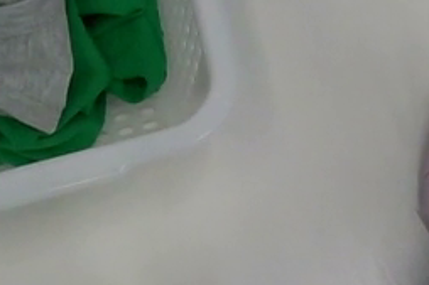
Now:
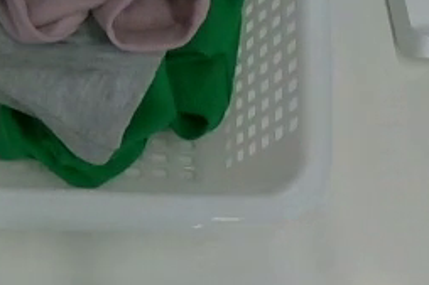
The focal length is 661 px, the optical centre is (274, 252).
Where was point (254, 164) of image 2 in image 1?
[190, 103]
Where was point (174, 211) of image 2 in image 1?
[88, 163]
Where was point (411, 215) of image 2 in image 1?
[401, 114]
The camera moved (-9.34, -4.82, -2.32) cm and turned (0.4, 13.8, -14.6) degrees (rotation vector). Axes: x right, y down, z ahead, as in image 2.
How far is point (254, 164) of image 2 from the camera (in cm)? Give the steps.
In image 1: (190, 103)
Lens distortion: small
With the camera's turn undone = (190, 103) rotated by (-0.4, -13.8, 14.6) degrees = (65, 62)
Parallax in x = 65 - 254 = -189 px
Pixels from centre = 65 - 274 = -209 px
Depth = (focal length * move right - pixels from centre * move ahead) / parallax = (661 * (-9.34) - (-209) * (-2.32)) / (-189) = (-6173.74 - 484.88) / (-189) = -6658.62 / (-189) = 35.2 cm
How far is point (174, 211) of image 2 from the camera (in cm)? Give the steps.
In image 1: (88, 163)
Lens distortion: small
With the camera's turn undone = (88, 163) rotated by (-0.4, -13.8, 14.6) degrees = (-66, 89)
Parallax in x = -66 - 174 = -240 px
Pixels from centre = -66 - 274 = -340 px
Depth = (focal length * move right - pixels from centre * move ahead) / parallax = (661 * (-9.34) - (-340) * (-2.32)) / (-240) = (-6173.74 - 788.8) / (-240) = -6962.54 / (-240) = 29.0 cm
